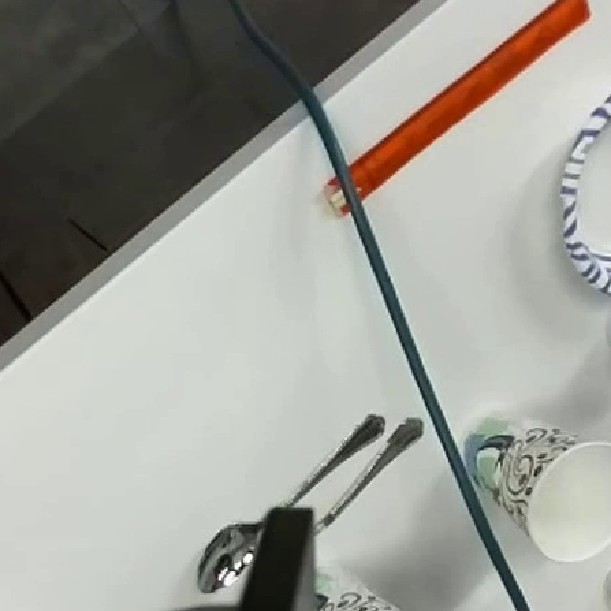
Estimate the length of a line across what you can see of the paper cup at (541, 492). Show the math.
Physical size ≈ 7.4 cm
Edge pixels: (529, 537), (560, 429)
Apparent size = √((560 − 529)² + (537 − 429)²) = 112 px
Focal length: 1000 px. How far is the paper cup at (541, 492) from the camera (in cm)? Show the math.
Depth = focal length × physical size / apparent size = 1000 × 7.4 / 112 = 66.1 cm
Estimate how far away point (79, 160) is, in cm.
89.7
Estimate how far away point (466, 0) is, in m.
0.62
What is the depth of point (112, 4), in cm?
130.6
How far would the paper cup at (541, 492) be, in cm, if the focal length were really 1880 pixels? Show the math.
Depth = focal length × physical size / apparent size = 1880 × 7.4 / 112 = 124.2 cm
